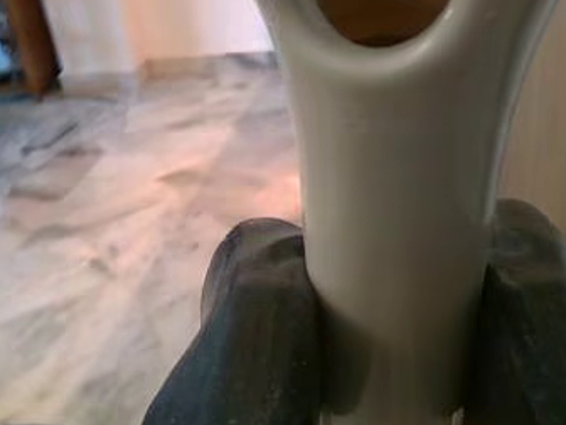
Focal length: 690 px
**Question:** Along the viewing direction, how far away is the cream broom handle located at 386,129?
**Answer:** ~63 millimeters

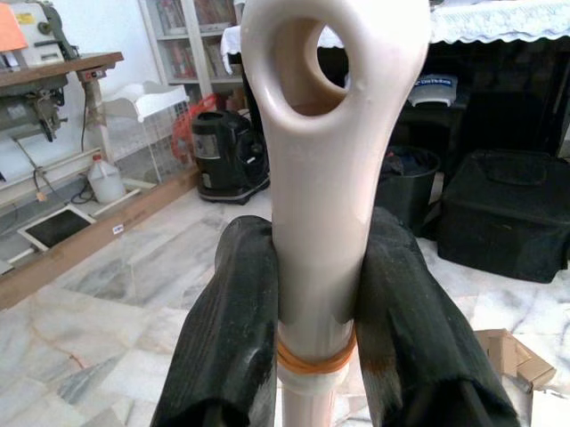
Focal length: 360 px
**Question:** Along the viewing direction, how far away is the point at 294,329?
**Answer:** ~88 millimeters

